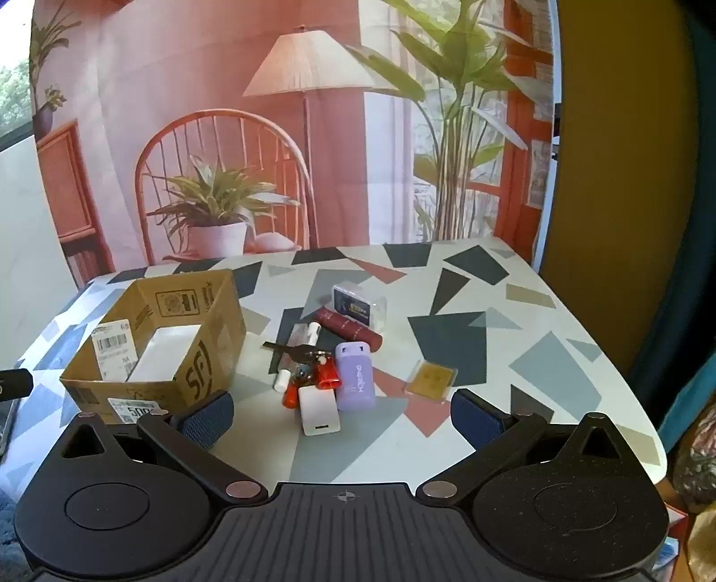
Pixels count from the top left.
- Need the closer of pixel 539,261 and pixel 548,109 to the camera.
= pixel 548,109
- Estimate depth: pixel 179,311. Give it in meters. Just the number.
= 0.443
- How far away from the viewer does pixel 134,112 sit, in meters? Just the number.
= 0.522
